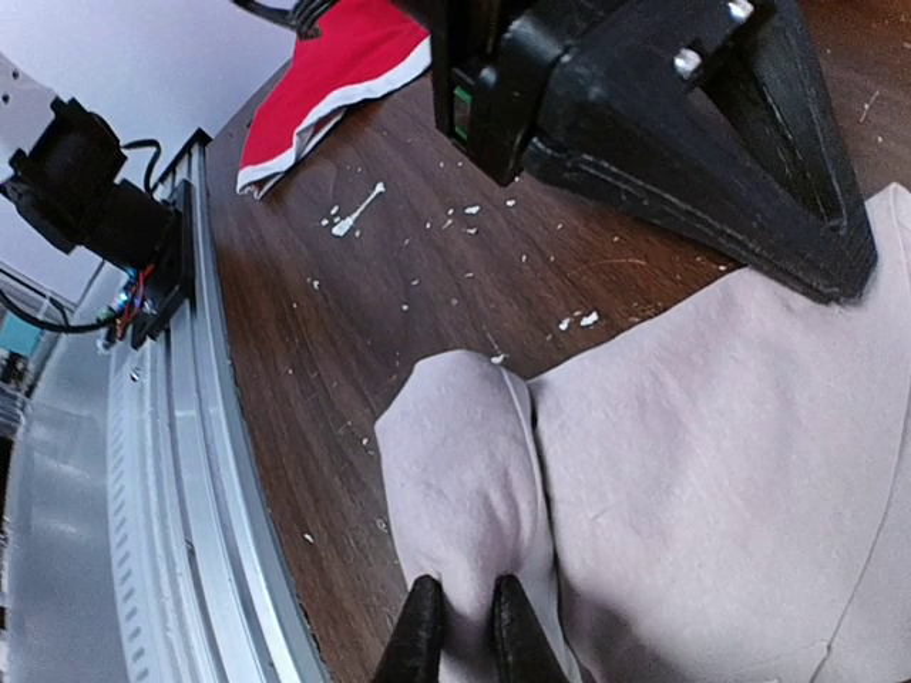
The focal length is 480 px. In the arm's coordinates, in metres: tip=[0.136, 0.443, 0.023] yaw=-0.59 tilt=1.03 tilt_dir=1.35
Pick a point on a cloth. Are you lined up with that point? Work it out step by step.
Cloth: pixel (719, 451)
Spot straight below the gripper: (470, 597)
Error right in the picture ≈ 0.053 m
Error up in the picture ≈ 0.026 m
Picture right, in the arm's axes = (cos(yaw), sin(yaw)) = (cos(-0.59), sin(-0.59)) = (0.831, -0.556)
Picture up, in the arm's axes = (-sin(yaw), cos(yaw)) = (0.556, 0.831)
Move = error right × picture right + error up × picture up = 0.053 × (0.831, -0.556) + 0.026 × (0.556, 0.831) = (0.058, -0.008) m
New position = tip + move = (0.136, 0.443) + (0.058, -0.008) = (0.194, 0.435) m
Distance to move = √(0.058² + (-0.008)²) = 0.059 m
Lined up (within 0.02 m)? 0.059 ≥ 0.02, so no
